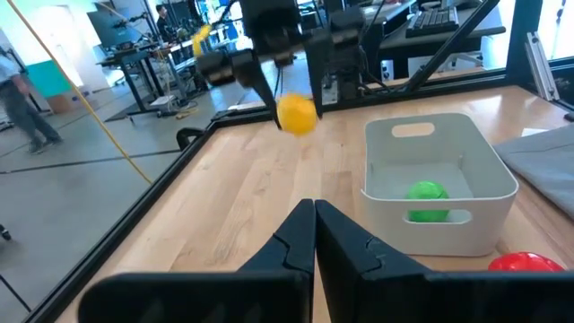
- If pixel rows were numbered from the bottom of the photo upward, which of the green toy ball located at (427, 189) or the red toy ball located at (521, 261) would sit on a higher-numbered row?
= the green toy ball
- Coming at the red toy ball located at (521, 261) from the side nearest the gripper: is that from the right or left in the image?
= left
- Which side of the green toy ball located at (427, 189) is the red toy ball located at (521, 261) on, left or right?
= right
